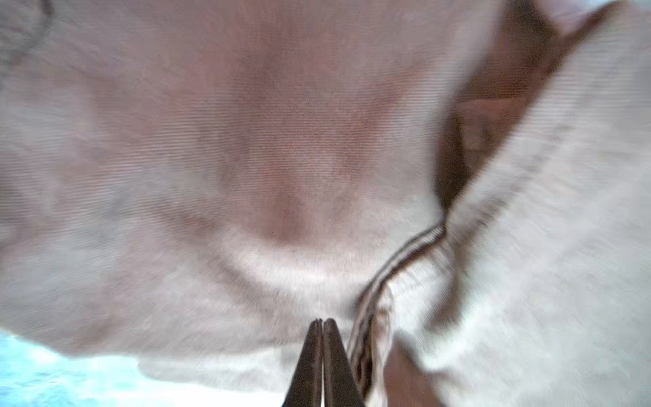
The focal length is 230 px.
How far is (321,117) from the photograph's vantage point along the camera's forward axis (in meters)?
0.118

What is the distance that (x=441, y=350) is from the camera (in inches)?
5.28

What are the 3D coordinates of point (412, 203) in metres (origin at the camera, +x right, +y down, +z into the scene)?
(0.052, 0.001, 0.133)

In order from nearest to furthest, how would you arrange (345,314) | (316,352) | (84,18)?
(316,352) < (84,18) < (345,314)

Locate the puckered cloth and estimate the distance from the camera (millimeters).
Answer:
(246,140), 118 millimeters

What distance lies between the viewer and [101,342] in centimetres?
9.7

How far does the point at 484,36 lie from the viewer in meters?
0.110

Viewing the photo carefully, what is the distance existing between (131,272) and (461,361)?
19.0 cm

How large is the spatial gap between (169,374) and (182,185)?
90 mm

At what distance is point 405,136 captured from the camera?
0.400 ft

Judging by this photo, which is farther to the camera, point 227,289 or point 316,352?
point 227,289

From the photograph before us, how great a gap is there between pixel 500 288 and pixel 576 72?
3.17 inches

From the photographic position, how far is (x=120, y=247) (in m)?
0.096

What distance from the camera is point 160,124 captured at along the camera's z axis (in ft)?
0.351

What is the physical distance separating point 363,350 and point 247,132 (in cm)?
12.8

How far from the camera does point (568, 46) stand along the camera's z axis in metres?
0.074

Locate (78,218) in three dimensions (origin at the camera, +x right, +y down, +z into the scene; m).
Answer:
(-0.097, 0.006, 0.090)

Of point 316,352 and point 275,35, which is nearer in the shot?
point 316,352
